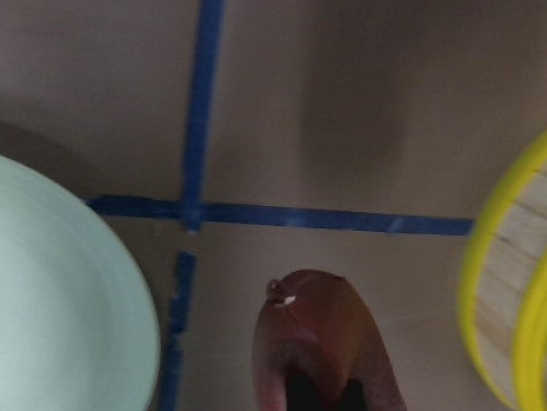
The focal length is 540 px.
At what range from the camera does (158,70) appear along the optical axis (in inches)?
10.16

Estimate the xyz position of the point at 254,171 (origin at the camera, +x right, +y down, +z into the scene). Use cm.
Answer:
(-1.0, -1.8, 28.6)

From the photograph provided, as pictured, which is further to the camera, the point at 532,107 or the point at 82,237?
the point at 532,107

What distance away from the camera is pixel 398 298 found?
0.328m

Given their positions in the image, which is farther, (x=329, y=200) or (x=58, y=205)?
(x=329, y=200)

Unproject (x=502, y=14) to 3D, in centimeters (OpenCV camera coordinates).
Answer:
(12.2, -10.2, 29.0)

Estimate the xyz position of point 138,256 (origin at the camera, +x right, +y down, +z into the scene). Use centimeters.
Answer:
(-7.1, 2.7, 28.6)

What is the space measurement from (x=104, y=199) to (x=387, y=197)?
15.3 centimetres

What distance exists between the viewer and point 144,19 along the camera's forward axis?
9.83 inches

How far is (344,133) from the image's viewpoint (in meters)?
0.290

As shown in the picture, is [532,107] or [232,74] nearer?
[232,74]

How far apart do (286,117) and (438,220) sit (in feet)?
0.370

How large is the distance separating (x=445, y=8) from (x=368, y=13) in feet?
0.138

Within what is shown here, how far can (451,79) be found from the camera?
29.4 cm

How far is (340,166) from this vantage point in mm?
296

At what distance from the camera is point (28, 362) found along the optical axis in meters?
0.282

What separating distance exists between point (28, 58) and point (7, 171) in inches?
2.01

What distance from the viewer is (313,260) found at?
0.311 metres

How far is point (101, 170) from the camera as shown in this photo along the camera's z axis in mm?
268

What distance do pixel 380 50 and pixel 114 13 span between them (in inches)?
5.12

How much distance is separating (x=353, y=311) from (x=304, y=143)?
0.447 feet
